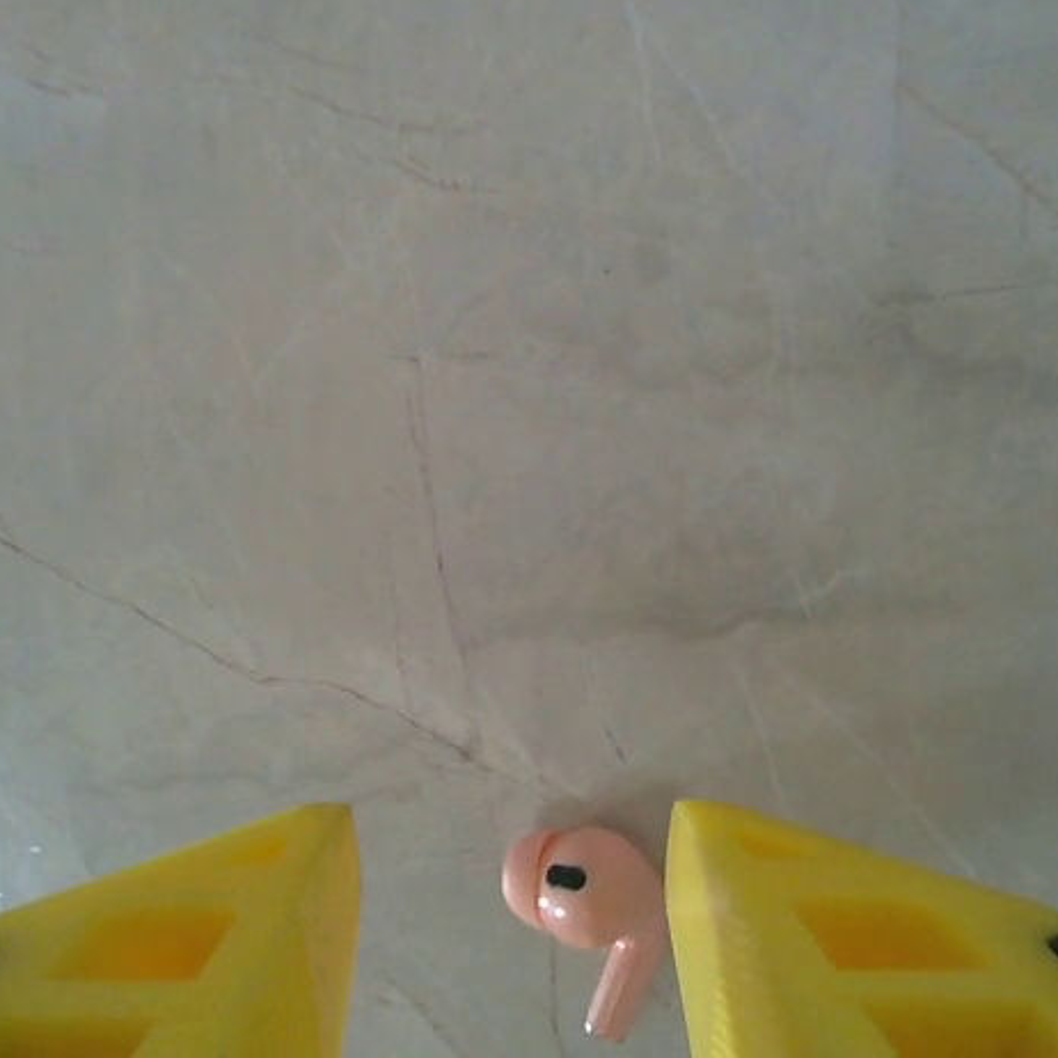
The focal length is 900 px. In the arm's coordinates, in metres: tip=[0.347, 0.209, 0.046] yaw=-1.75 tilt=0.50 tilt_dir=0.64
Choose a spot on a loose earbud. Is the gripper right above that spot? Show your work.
Loose earbud: pixel (569, 887)
Going straight down, the gripper lands at: (600, 736)
Error right in the picture ≈ -0.003 m
Error up in the picture ≈ -0.021 m
Picture right, in the arm's axes = (cos(yaw), sin(yaw)) = (cos(-1.75), sin(-1.75)) = (-0.178, -0.984)
Picture up, in the arm's axes = (-sin(yaw), cos(yaw)) = (0.984, -0.178)
Move = error right × picture right + error up × picture up = -0.003 × (-0.178, -0.984) + (-0.021) × (0.984, -0.178) = (-0.020, 0.007) m
Target = tip + move = (0.347, 0.209) + (-0.020, 0.007) = (0.327, 0.216) m
Distance to move = √((-0.020)² + 0.007²) = 0.021 m
Lined up (within 0.02 m)? 0.021 ≥ 0.02, so no
